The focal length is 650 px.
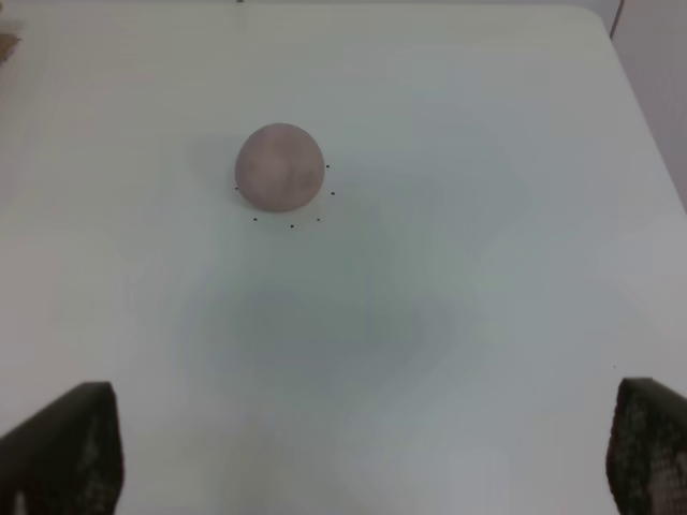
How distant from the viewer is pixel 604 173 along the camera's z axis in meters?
0.537

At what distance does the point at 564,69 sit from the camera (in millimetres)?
629

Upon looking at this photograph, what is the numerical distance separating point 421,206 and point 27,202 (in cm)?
29.4

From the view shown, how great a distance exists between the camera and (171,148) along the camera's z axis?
1.752 ft

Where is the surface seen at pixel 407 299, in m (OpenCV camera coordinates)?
(0.042, 0.028, 0.446)

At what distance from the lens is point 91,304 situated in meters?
0.433

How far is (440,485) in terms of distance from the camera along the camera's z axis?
366 millimetres

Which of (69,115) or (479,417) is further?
(69,115)

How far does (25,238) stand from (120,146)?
0.111 meters

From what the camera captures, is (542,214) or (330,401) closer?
(330,401)

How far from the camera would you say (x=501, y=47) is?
649mm

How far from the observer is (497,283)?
45.9cm

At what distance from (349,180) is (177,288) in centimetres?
16.1

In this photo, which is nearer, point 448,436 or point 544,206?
point 448,436

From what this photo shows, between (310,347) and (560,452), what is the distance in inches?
6.35

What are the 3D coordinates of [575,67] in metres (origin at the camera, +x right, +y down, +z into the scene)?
(0.220, -0.184, 0.633)

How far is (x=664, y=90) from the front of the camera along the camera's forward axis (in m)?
0.719

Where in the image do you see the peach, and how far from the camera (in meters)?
[280, 163], 0.462 meters
